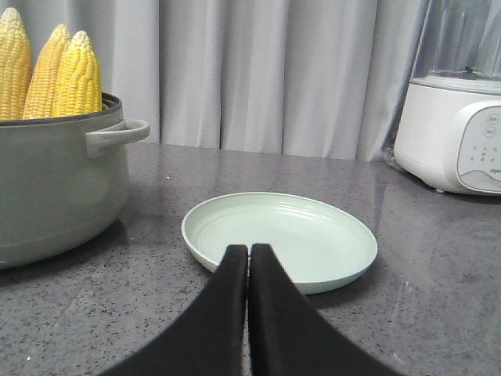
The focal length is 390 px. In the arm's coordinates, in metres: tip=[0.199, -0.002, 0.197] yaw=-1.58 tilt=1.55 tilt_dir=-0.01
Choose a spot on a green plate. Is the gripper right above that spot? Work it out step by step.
Green plate: pixel (329, 243)
Spot straight below the gripper: below the image
Gap right in the image ~ 0.099 m
Gap up in the image ~ 0.266 m
Image right, in the arm's axes = (cos(yaw), sin(yaw)) = (cos(-1.58), sin(-1.58)) = (-0.009, -1.000)
Image up, in the arm's axes = (-sin(yaw), cos(yaw)) = (1.000, -0.009)
Move = gap right * image right + gap up * image up = 0.099 * (-0.009, -1.000) + 0.266 * (1.000, -0.009) = (0.265, -0.101) m
New position = tip + move = (0.199, -0.002) + (0.265, -0.101) = (0.464, -0.103) m
Length of the move = sqrt(0.265**2 + (-0.101)**2) = 0.284 m
Lined up (within 0.02 m)? 0.284 >= 0.02, so no
